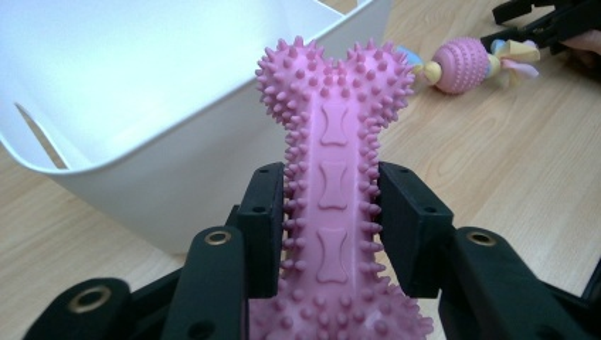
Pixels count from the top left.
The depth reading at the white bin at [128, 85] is 11.4 inches.
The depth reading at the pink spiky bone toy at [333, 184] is 3.3 inches.
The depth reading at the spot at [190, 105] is 13.1 inches.
